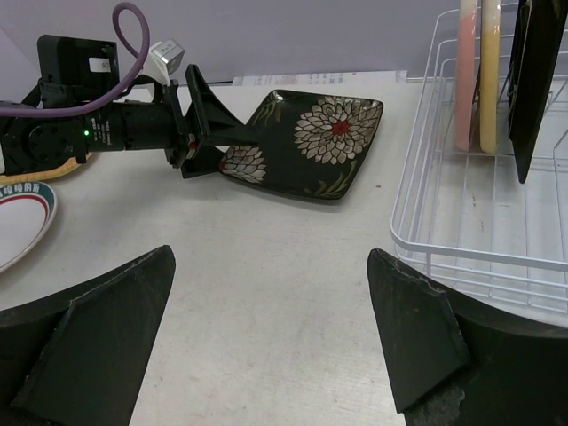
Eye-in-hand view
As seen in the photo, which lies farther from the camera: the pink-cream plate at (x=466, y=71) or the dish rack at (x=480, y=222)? the dish rack
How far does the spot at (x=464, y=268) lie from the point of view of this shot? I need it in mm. 358 mm
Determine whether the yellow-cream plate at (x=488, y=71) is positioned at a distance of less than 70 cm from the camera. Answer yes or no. yes
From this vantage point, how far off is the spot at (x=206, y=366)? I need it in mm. 360 mm
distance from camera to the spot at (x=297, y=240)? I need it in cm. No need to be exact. 43 cm
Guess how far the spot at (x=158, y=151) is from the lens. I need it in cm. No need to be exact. 58 cm
